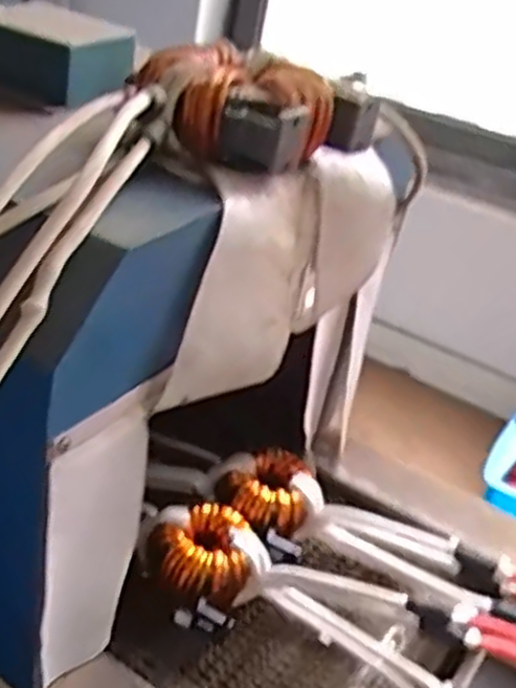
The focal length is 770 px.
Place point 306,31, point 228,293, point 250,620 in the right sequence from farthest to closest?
point 306,31
point 250,620
point 228,293

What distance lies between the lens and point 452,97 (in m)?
1.632

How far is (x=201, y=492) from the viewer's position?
26.33 inches

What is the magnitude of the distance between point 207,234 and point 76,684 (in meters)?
0.314

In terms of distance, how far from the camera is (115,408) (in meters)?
0.410

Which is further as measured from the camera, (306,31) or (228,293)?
(306,31)

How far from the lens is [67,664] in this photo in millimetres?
492

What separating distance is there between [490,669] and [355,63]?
1.116m

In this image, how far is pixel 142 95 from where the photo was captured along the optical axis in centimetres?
41.3

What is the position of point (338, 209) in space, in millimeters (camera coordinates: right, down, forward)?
(48, -84, 527)

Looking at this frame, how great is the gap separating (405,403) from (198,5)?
83.0 cm

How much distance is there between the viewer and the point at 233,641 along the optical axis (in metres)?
0.581

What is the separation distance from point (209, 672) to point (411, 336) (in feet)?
2.864

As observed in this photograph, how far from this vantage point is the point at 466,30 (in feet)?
5.230

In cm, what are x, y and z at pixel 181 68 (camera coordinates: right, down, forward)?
(-4.7, -15.7, 46.1)

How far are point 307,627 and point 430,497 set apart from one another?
20.1 cm

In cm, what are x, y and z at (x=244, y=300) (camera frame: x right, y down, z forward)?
(-1.0, -2.3, 44.8)

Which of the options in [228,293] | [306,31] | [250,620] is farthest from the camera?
[306,31]

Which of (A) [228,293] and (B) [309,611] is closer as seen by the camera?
(A) [228,293]

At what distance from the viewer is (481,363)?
1.318 m

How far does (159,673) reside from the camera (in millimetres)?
544

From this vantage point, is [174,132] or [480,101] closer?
[174,132]

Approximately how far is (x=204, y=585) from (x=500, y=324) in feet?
2.761
